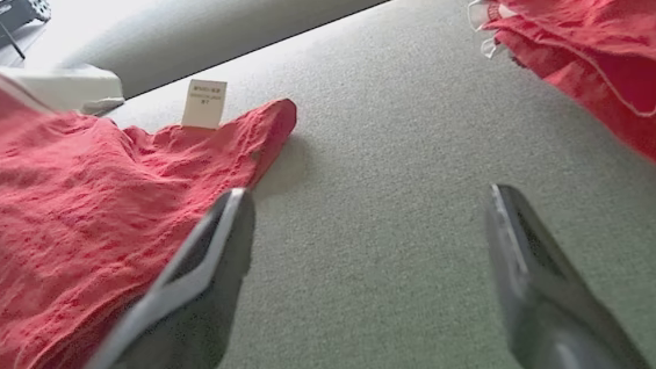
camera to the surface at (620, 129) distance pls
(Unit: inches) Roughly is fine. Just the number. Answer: 8
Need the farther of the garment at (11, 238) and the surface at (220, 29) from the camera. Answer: surface at (220, 29)
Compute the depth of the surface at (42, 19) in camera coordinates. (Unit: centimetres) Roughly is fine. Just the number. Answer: 256
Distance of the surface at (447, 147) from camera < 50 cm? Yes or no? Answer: yes
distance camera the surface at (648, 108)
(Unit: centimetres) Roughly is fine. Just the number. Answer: 19
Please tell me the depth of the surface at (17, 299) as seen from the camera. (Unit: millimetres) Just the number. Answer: 255
